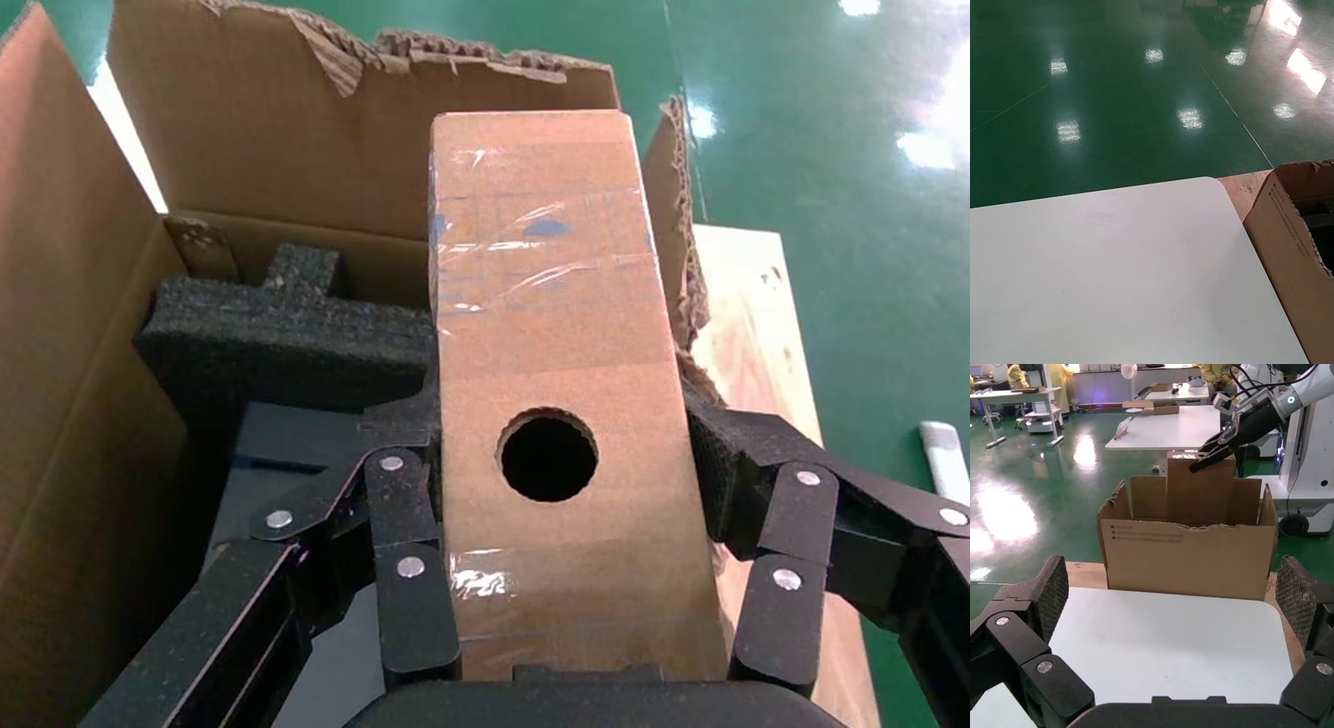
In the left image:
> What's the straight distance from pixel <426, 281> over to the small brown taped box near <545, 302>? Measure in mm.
338 mm
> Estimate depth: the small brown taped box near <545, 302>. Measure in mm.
139 mm
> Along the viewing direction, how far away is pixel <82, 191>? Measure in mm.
341 mm
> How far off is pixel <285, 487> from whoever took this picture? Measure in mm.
451 mm
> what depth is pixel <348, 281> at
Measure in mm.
465 mm
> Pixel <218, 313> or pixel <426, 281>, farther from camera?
Pixel <426, 281>
